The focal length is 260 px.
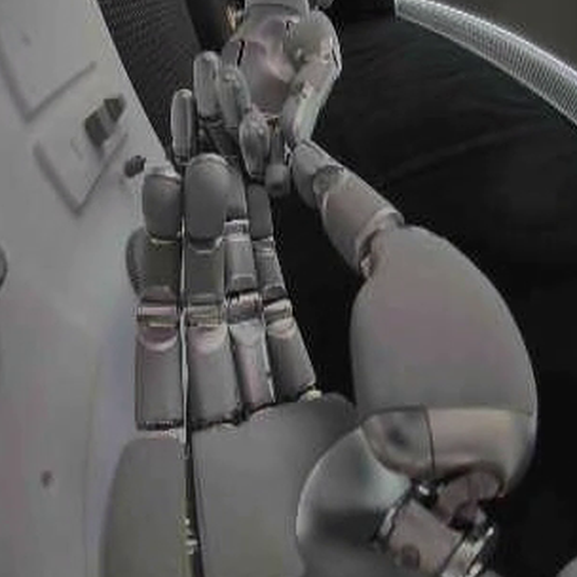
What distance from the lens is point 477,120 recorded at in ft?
3.06

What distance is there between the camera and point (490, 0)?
2.957 ft

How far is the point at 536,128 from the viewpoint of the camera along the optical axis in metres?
0.78

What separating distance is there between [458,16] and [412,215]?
1.76m

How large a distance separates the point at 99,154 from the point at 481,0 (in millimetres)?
2312

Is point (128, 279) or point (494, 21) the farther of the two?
point (494, 21)

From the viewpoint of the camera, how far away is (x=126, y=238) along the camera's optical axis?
21.0 cm

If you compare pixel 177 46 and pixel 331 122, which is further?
pixel 331 122

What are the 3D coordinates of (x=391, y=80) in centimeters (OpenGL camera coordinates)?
(64.9, 106.9, -131.4)

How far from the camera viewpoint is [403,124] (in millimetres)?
1085

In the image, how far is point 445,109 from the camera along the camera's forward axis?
3.410 ft

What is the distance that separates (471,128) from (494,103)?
30.2cm

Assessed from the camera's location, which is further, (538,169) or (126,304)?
(538,169)

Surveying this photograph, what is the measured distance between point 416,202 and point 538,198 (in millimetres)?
528

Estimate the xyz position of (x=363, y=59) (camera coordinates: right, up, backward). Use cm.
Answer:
(55.2, 141.6, -157.6)

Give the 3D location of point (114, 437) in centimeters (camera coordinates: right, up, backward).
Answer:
(-12.3, -8.6, -14.9)

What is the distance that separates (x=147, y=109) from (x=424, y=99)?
1445 mm

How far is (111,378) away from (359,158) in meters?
1.14

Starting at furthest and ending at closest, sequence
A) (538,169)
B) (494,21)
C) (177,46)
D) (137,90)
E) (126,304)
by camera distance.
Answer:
1. (494,21)
2. (538,169)
3. (177,46)
4. (137,90)
5. (126,304)

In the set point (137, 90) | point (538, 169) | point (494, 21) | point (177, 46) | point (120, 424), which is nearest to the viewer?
point (120, 424)

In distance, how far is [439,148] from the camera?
3.072 feet

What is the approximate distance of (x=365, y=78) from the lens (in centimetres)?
141.8

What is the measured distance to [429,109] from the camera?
107.5 cm
